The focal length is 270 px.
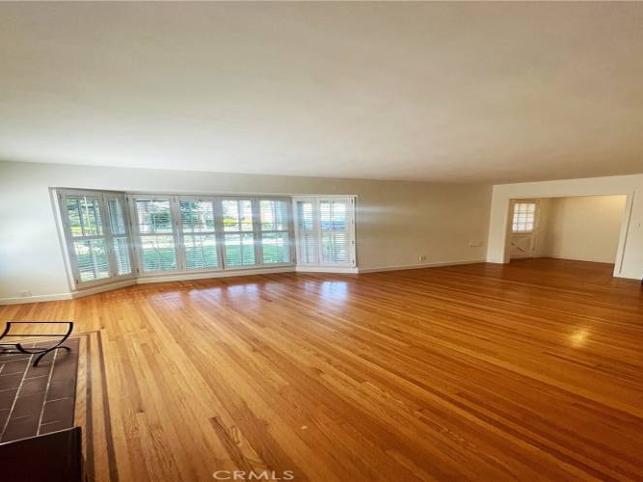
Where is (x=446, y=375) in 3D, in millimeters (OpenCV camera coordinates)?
(1068, 1137, 2241)

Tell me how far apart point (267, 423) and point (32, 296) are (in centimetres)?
486

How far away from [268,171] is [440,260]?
16.7ft

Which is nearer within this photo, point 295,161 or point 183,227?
point 295,161

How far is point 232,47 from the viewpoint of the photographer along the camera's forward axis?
1231mm

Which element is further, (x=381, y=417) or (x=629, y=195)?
(x=629, y=195)

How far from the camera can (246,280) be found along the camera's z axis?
5819mm

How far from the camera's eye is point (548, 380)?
2137 mm

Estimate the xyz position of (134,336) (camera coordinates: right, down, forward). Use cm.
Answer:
(-213, 109, 307)

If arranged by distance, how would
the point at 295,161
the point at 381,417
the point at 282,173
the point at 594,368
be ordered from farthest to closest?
the point at 282,173 → the point at 295,161 → the point at 594,368 → the point at 381,417

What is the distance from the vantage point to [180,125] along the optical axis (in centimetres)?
231

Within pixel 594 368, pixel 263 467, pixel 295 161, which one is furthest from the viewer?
pixel 295 161

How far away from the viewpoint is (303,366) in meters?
2.41

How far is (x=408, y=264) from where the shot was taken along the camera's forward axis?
6.80 meters

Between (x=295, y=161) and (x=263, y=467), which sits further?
(x=295, y=161)

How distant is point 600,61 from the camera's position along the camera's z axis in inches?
51.2

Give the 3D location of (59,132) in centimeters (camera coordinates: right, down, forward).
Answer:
(-241, -100, 249)

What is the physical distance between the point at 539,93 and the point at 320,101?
1.40 meters

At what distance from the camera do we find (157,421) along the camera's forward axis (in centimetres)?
181

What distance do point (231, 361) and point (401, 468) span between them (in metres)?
1.68

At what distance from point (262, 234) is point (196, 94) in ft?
15.2

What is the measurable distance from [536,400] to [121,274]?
6.35 meters

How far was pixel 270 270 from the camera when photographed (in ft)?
21.0
